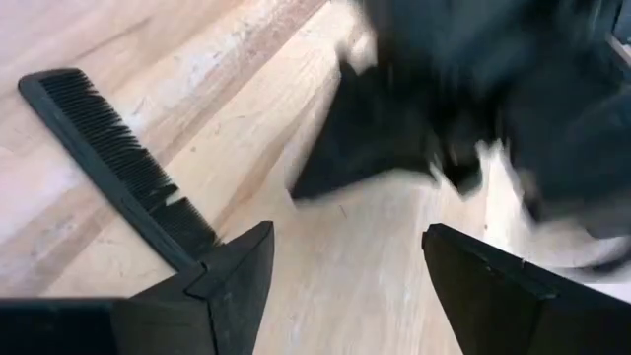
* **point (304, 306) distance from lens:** 0.17 m
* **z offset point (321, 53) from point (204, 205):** 0.10 m
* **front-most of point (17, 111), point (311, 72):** Point (17, 111)
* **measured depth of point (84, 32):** 0.17 m
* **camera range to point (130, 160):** 0.16 m
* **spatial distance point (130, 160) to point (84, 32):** 0.08 m
